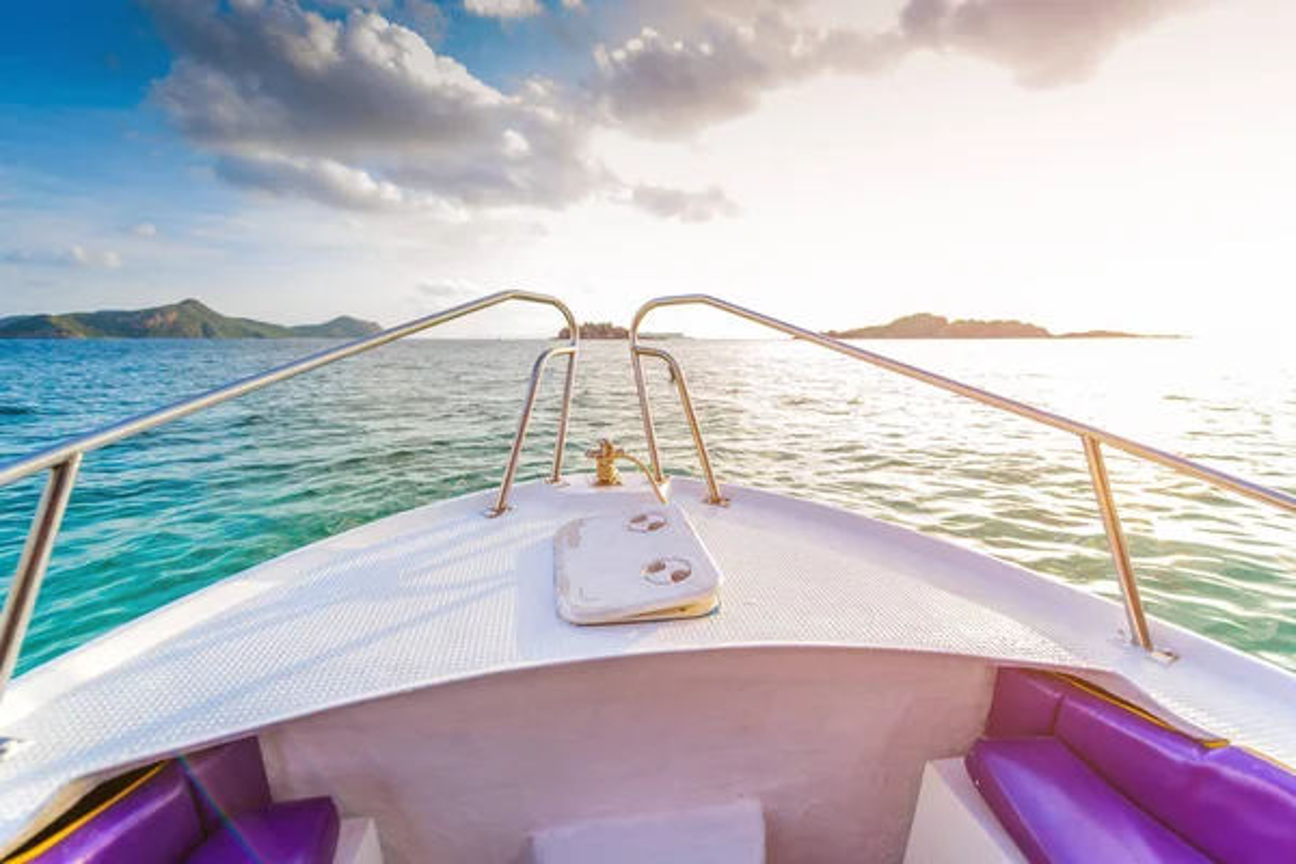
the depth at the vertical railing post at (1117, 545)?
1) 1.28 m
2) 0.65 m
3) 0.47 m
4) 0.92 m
1
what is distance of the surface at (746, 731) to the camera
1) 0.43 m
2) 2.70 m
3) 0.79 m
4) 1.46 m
4
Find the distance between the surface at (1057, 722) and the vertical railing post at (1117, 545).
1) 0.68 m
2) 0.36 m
2
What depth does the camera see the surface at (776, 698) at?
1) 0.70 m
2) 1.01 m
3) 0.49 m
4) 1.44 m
4
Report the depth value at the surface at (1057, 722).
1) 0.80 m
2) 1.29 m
2
